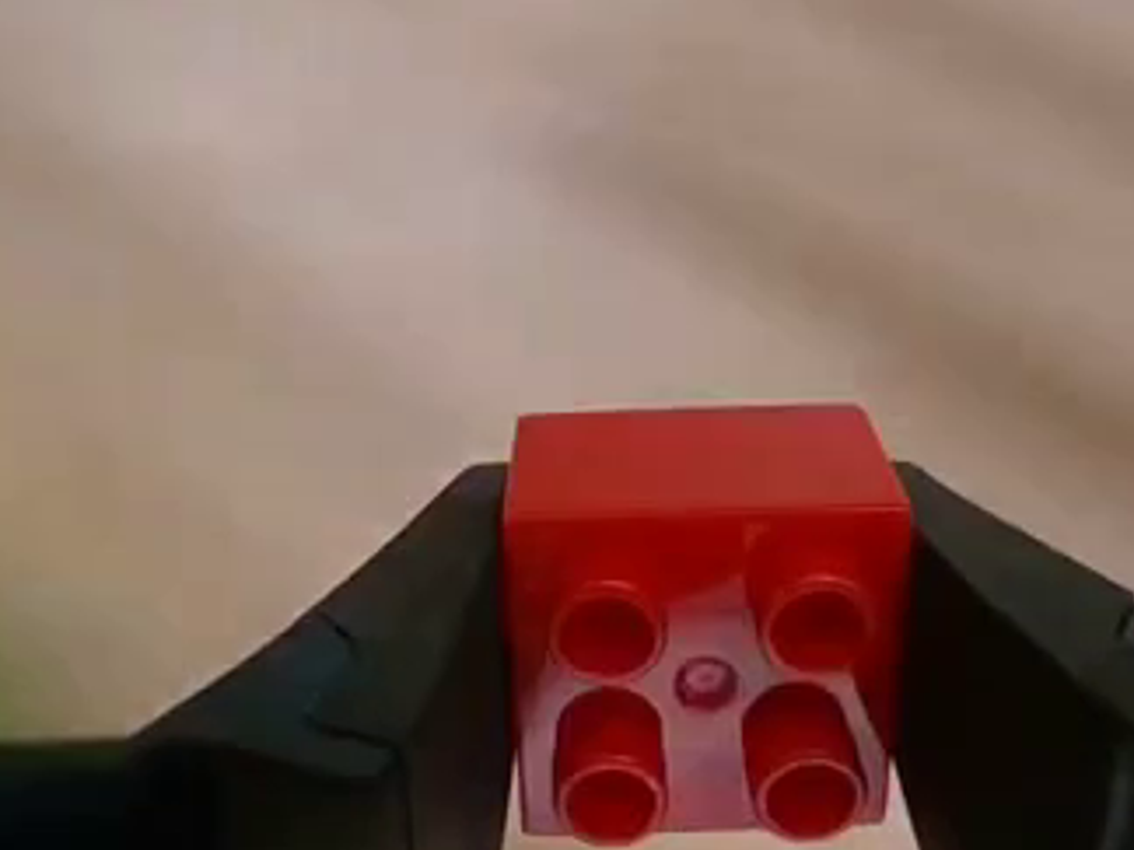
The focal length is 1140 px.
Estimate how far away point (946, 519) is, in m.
0.092
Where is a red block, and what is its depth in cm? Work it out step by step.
Location: (701, 522)
Endpoints: (703, 411), (711, 828)
Apparent span = sqrt((711 - 703)**2 + (828 - 411)**2) = 417 px
Real span ~ 3.6 cm
Distance from the camera = focal length * real span / apparent span = 1140 * 3.6 / 417 = 9.8 cm
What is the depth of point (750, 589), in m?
0.093
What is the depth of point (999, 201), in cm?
17.2
